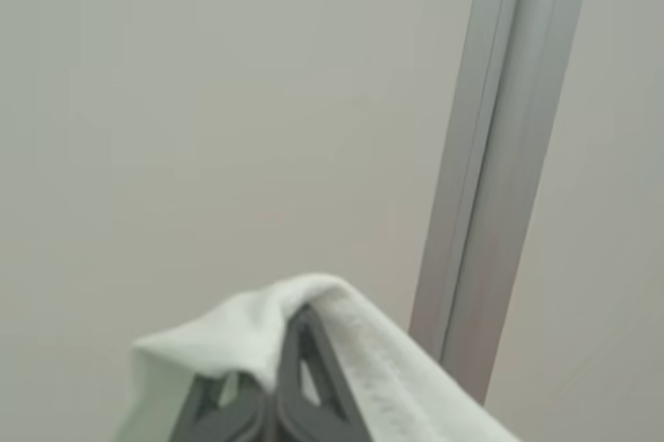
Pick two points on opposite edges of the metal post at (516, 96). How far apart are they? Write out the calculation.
Real size ≈ 6.4 cm
Edges: (456, 85), (557, 105)
Size in pixels = √((557 - 456)² + (105 - 85)²) = 103 px
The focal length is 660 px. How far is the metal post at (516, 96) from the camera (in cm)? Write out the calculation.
Distance = focal length × real size / size in pixels = 660 × 6.4 / 103 = 41.0 cm
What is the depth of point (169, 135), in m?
0.383
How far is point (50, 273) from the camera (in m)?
0.392
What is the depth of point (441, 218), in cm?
42.0
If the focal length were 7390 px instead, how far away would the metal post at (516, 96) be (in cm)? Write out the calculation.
Distance = focal length × real size / size in pixels = 7390 × 6.4 / 103 = 459.2 cm
